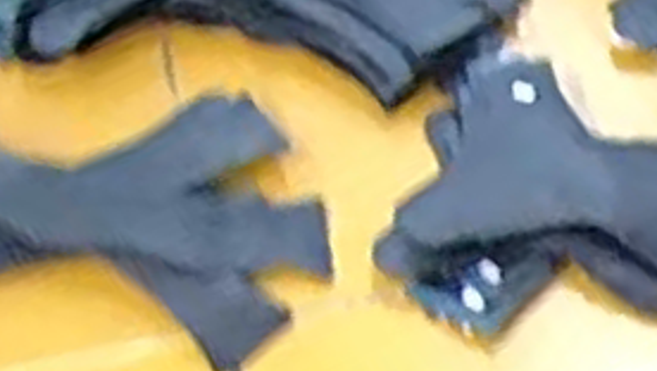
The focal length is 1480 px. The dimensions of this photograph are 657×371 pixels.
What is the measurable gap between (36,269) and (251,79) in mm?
117

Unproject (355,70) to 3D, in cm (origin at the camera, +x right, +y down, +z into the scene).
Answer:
(1.1, -4.6, 58.9)

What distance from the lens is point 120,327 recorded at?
0.532m

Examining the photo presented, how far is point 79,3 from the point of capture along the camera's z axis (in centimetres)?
60.2

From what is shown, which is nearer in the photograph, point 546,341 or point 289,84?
point 546,341

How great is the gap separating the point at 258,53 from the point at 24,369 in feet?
0.524

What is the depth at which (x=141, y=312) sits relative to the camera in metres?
0.533

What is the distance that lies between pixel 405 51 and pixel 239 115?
7.2 centimetres

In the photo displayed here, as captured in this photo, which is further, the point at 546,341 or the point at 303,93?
the point at 303,93

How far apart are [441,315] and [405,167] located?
6.8 centimetres

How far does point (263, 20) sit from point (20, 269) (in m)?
0.144

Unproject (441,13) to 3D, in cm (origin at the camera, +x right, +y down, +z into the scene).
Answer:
(4.6, -7.0, 60.2)

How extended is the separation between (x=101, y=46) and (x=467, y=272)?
0.185 m

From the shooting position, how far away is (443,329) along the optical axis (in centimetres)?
52.5

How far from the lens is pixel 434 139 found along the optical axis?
57.5 cm

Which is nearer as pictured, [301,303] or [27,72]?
[301,303]

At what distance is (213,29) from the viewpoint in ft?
1.977

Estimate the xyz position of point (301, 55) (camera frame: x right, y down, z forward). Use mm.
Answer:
(-11, -52, 595)

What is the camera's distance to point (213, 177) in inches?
21.93

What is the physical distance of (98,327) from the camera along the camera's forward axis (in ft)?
1.745

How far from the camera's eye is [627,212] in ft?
1.761
